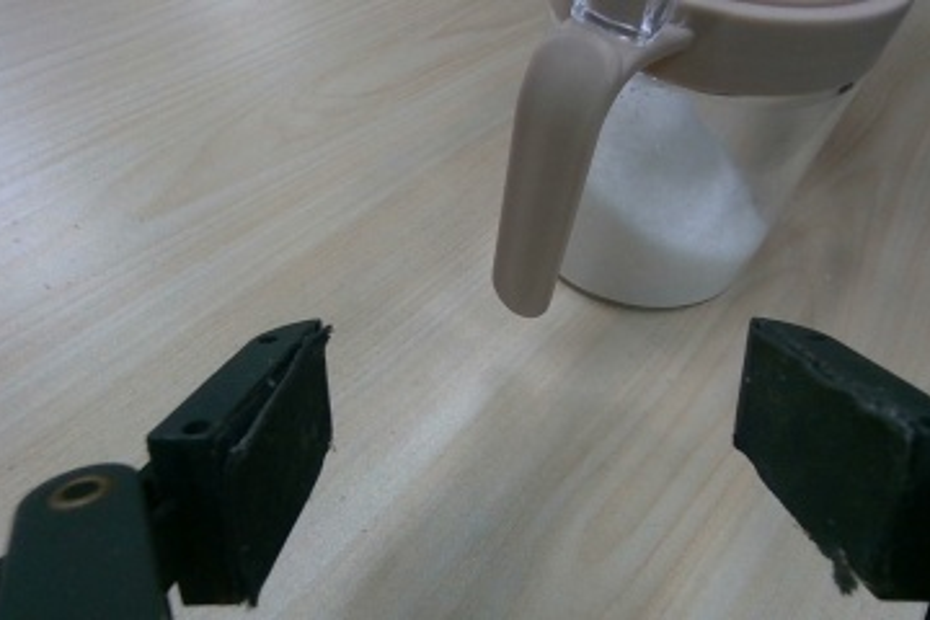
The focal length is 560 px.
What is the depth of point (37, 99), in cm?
22.1
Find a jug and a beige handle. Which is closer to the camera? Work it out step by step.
Jug: pixel (685, 94), depth ≈ 12.3 cm
Beige handle: pixel (585, 65), depth ≈ 10.0 cm
Compare the depths: 10.0 < 12.3
Closer to the camera: beige handle
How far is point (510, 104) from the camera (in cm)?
24.0
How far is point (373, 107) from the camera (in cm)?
23.2
